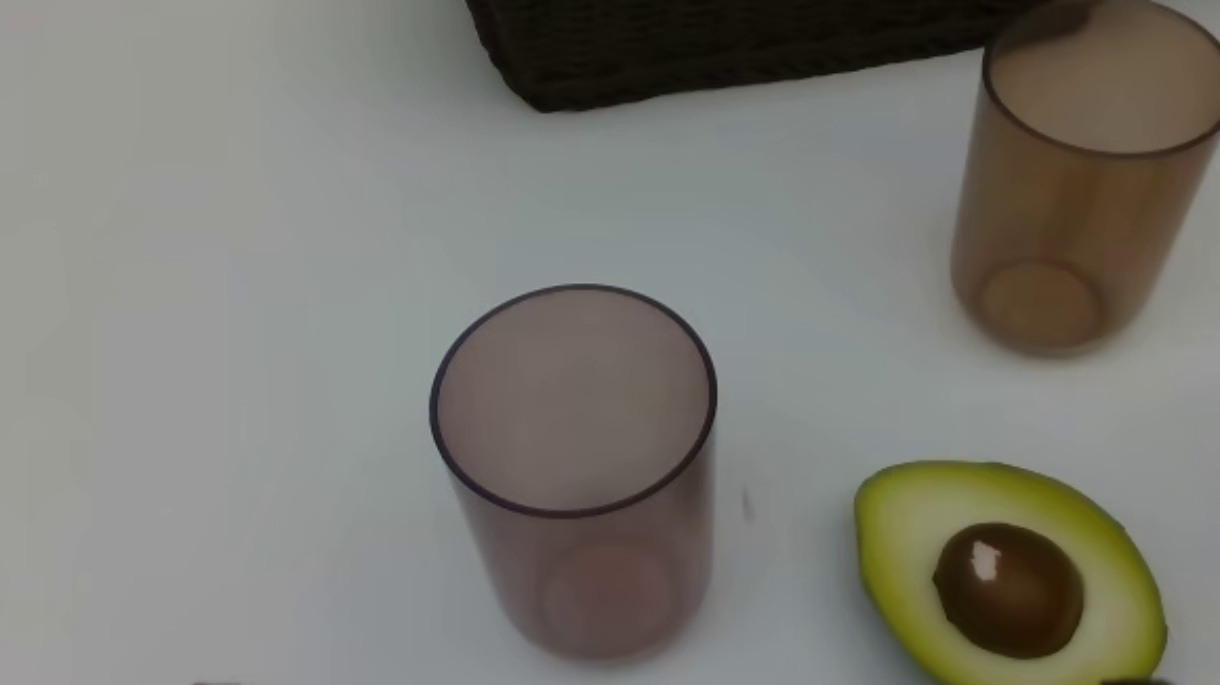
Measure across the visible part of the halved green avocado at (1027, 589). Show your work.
Physical span ≈ 7.6 cm
Edges: (867, 589), (1157, 589)
Span in pixels = 1157 - 867 = 290 px
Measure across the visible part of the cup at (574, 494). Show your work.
Physical span ≈ 10.9 cm
Edges: (574, 286), (574, 656)
Span in pixels = 656 - 286 = 370 px
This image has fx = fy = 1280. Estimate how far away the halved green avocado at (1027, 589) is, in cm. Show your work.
Depth = focal length × physical span / span in pixels = 1280 × 7.6 / 290 = 33.5 cm
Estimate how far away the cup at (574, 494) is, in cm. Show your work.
Depth = focal length × physical span / span in pixels = 1280 × 10.9 / 370 = 37.7 cm
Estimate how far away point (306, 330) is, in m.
0.464
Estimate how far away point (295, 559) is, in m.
0.410
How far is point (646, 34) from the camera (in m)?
0.488
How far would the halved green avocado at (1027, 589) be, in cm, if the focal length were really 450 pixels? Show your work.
Depth = focal length × physical span / span in pixels = 450 × 7.6 / 290 = 11.8 cm
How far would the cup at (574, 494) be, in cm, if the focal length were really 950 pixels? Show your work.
Depth = focal length × physical span / span in pixels = 950 × 10.9 / 370 = 28.0 cm
